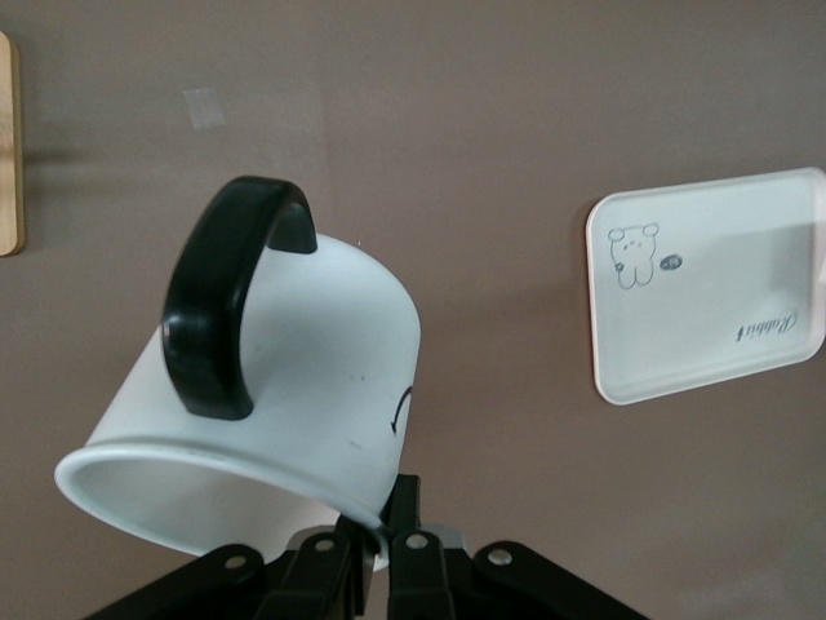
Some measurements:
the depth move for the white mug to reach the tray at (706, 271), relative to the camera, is farther
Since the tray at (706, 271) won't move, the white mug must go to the right in the image to meet it.
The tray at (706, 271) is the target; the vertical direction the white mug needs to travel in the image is up.
